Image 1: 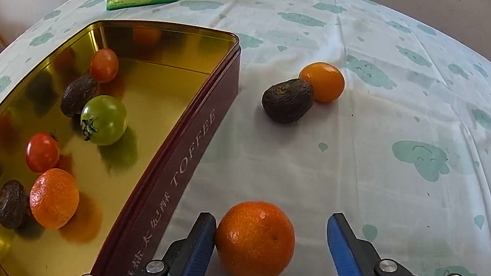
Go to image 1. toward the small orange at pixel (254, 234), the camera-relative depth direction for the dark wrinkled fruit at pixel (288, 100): closer
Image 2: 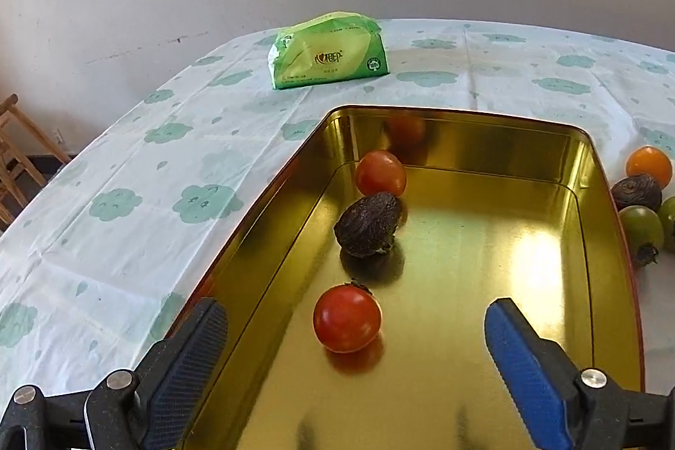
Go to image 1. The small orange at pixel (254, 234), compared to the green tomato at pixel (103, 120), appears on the right side in the image.
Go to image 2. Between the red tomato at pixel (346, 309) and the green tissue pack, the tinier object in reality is the red tomato.
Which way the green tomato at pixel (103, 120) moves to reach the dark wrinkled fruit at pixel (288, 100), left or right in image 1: right.
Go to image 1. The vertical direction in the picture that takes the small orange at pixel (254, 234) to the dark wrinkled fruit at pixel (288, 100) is up.
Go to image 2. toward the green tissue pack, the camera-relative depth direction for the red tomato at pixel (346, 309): farther
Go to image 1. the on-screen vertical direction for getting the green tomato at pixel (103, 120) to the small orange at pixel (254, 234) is down
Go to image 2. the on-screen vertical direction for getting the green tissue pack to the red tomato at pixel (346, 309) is down
